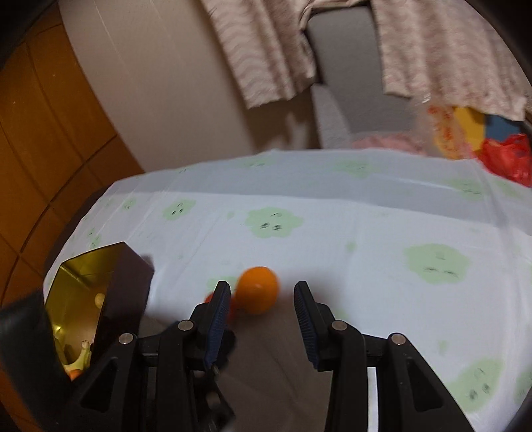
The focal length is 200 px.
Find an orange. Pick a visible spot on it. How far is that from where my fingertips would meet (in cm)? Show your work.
Where the fingertips would meet: at (263, 288), depth ≈ 12.9 cm
Orange: at (257, 287), depth ≈ 14.9 cm
Forward = object depth - fingertip depth = 14.9 - 12.9 = 2.0 cm
Right of the fingertips ≈ -0.4 cm
Down from the fingertips ≈ 0.5 cm
Total distance = √(forward² + right² + down²) = √(2.0² + (-0.4)² + 0.5²) = 2.1 cm
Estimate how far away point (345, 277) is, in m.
0.16
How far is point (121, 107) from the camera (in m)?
1.02
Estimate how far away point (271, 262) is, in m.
0.19
